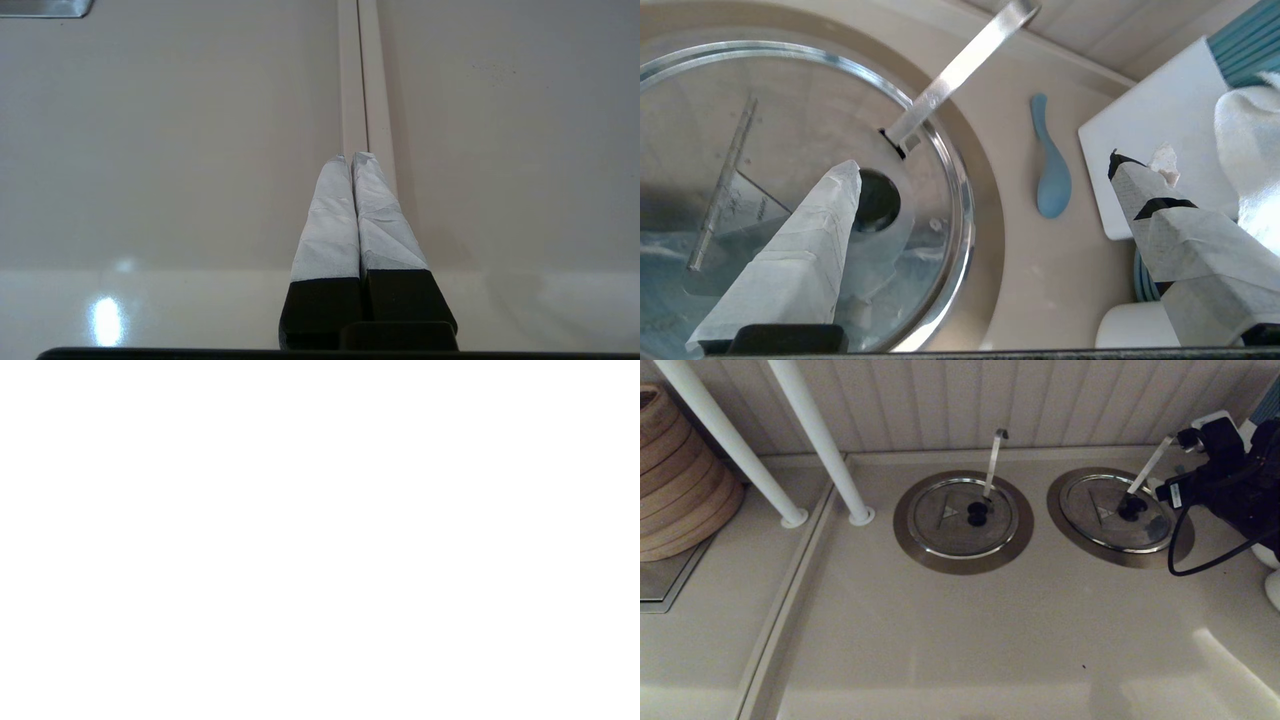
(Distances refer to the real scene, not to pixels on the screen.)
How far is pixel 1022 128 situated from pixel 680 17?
0.289m

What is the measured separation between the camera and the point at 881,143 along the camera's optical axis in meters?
0.253

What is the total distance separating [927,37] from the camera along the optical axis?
313mm

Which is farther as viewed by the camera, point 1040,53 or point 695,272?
point 1040,53

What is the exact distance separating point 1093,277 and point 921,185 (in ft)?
0.662

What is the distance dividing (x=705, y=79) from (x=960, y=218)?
0.200m

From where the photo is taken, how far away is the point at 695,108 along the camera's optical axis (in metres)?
0.197

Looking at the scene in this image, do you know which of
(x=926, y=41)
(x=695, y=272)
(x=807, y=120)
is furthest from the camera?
(x=926, y=41)

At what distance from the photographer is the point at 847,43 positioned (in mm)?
258

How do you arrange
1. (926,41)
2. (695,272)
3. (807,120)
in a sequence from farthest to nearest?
(926,41) → (807,120) → (695,272)

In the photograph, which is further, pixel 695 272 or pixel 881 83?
pixel 881 83

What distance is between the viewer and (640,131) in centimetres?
18.1

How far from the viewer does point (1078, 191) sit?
1.177 ft

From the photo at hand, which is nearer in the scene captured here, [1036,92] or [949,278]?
[949,278]

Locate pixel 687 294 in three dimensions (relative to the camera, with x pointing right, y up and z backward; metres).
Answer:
(-0.140, -0.058, -0.163)

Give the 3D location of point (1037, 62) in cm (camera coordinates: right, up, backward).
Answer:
(9.0, 14.2, -38.6)

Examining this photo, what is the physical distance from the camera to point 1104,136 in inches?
14.11

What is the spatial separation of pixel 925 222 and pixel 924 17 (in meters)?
0.200

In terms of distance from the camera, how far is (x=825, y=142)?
0.230 metres

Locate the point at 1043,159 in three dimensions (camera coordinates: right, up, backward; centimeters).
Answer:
(8.9, 2.4, -34.8)

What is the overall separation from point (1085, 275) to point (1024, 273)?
0.260ft

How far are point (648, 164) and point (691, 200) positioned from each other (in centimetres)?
3.0

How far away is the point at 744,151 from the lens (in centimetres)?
20.3
